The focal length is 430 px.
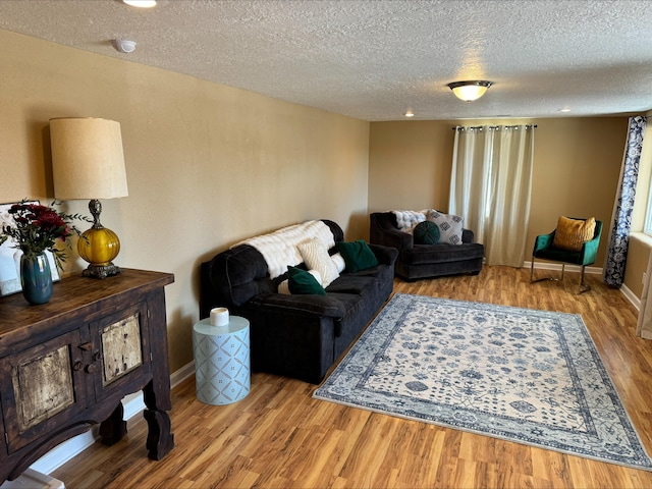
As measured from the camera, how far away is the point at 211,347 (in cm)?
276

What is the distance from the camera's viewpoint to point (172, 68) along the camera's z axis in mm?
2773

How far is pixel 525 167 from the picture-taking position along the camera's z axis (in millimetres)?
6277

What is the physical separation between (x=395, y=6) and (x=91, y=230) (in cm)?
178

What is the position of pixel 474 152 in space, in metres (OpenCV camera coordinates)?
(2.22, -1.38, 6.49)

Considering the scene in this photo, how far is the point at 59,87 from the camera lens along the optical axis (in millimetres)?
2209

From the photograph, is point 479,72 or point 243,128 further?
point 243,128

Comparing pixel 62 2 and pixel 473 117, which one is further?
pixel 473 117

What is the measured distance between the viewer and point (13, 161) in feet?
6.64

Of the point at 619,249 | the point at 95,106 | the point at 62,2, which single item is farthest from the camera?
the point at 619,249

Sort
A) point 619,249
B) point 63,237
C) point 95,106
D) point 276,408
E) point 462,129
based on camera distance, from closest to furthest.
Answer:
point 63,237 < point 95,106 < point 276,408 < point 619,249 < point 462,129

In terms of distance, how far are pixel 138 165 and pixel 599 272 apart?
621 centimetres

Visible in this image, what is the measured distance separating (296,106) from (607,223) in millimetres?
4633

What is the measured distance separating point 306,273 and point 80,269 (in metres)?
1.61

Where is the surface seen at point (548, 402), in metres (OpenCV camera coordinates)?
(1.48, 1.05, 2.88)

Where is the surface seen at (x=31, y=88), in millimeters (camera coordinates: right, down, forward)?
(-1413, -749, 2076)

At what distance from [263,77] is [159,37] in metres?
1.10

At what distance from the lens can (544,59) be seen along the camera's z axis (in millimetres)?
2500

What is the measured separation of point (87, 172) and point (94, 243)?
0.37 meters

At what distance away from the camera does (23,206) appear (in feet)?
5.80

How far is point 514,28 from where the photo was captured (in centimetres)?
192

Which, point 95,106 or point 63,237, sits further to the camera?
point 95,106

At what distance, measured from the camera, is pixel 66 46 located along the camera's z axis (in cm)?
222
